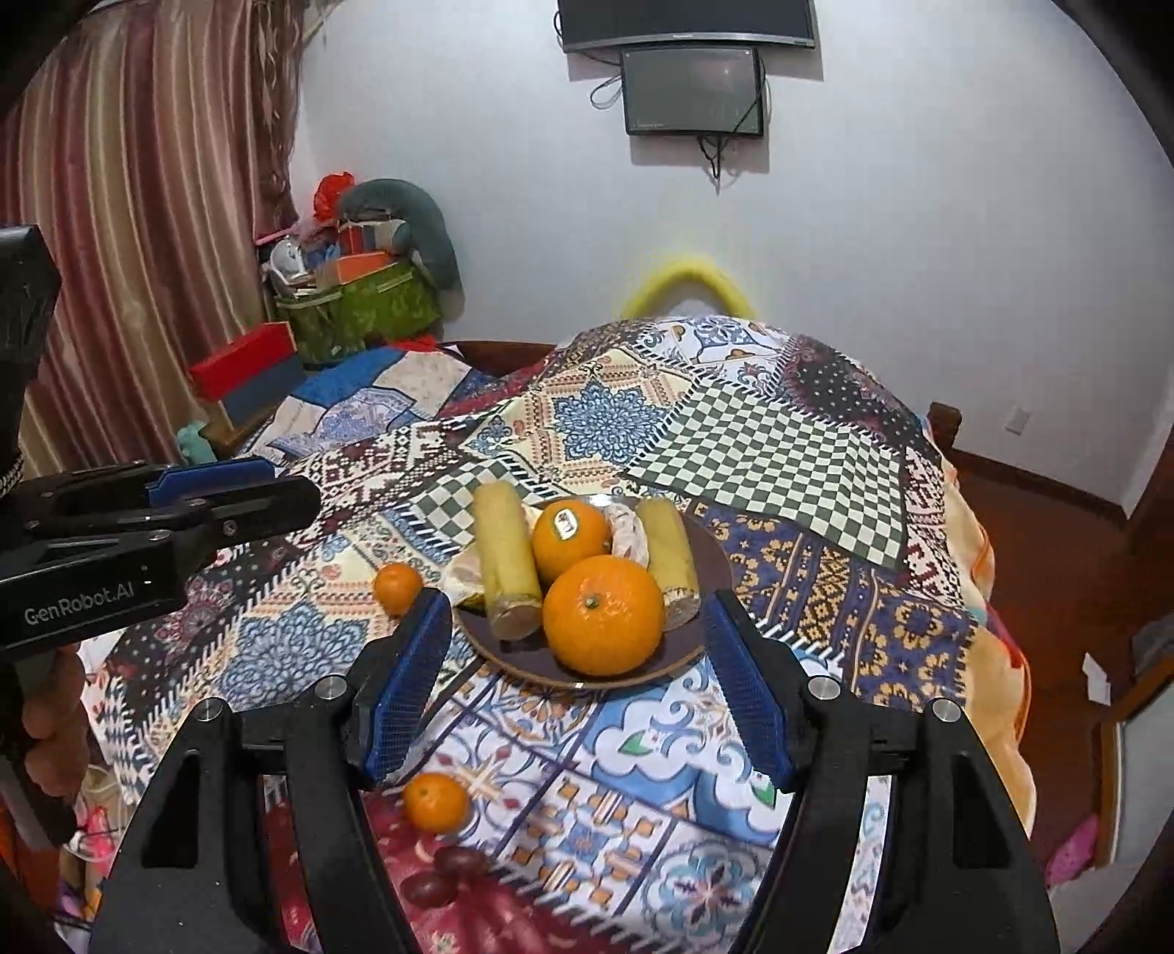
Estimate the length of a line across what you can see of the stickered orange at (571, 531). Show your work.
Physical size ≈ 5.1 cm
Edge pixels: (533, 554), (602, 514)
Size in the image = √((602 - 533)² + (554 - 514)²) = 80 px
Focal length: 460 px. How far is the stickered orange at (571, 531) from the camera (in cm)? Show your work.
Distance from the camera = focal length × physical size / size in the image = 460 × 5.1 / 80 = 29.3 cm
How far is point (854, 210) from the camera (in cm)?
92.9
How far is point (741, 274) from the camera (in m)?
1.221
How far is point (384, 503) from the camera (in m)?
0.387
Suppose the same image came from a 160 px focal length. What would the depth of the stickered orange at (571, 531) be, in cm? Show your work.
Distance from the camera = focal length × physical size / size in the image = 160 × 5.1 / 80 = 10.2 cm
